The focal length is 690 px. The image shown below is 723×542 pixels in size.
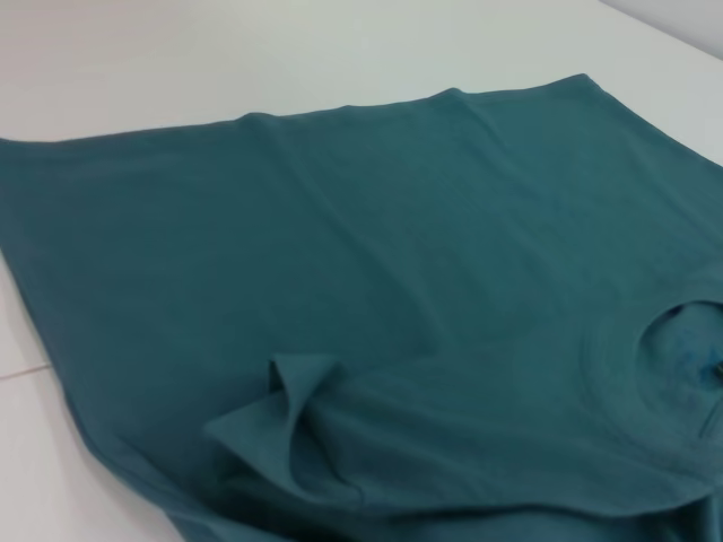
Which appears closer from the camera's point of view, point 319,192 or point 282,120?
point 319,192

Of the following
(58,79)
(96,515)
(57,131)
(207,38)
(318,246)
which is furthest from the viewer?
(207,38)

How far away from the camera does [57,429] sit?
272 mm

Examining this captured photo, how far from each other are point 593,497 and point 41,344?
244 millimetres

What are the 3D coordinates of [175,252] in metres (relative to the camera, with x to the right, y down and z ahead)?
(-0.095, -0.012, 0.367)

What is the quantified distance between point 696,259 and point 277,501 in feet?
1.071

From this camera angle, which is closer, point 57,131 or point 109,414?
point 109,414

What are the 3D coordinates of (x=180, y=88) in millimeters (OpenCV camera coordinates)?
(-132, -141, 524)

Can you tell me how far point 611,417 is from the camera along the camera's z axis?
0.321m

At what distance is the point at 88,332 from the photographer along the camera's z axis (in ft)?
1.022

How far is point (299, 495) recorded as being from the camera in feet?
0.851

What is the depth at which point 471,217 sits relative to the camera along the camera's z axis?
1.460 feet

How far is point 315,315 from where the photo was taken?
1.132ft

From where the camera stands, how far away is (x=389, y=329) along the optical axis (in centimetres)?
34.6

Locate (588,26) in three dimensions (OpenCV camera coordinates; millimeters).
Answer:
(281, -300, 838)

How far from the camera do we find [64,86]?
49.7cm

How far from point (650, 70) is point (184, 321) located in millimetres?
628

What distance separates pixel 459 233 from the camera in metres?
0.428

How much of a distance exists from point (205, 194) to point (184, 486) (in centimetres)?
20.2

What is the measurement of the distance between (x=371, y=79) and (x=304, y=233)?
0.252 metres

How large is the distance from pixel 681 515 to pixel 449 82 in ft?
1.429

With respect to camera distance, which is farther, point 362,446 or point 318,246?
point 318,246

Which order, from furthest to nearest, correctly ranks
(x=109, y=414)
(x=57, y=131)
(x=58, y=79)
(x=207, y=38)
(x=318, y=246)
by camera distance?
(x=207, y=38) > (x=58, y=79) > (x=57, y=131) > (x=318, y=246) > (x=109, y=414)
